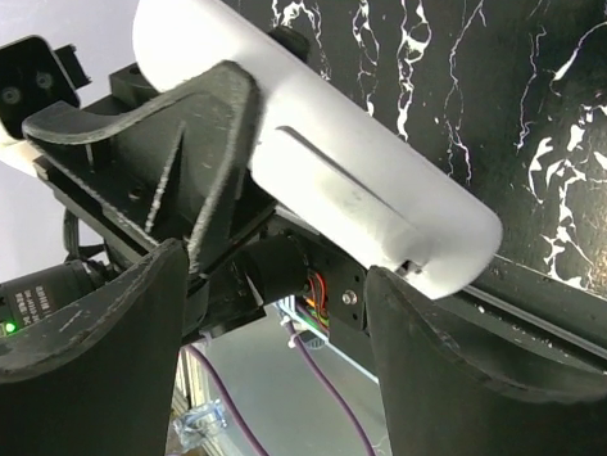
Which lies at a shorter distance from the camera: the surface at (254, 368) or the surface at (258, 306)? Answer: Pretty sure it's the surface at (258, 306).
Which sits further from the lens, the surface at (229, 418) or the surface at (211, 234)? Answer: The surface at (229, 418), by depth.
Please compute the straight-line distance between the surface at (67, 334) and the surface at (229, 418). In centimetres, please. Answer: Looks like 79.8 centimeters.
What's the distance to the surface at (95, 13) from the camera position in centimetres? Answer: That's 58.8 centimeters.
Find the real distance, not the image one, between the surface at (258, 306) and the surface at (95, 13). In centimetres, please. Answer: Close to 41.8 centimeters.
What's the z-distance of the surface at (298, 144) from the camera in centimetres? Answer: The depth is 15.2 centimeters.
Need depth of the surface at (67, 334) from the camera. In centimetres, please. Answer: Roughly 8.3 centimeters from the viewpoint.
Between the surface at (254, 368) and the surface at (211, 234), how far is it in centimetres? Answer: Estimated: 54.3 centimeters.
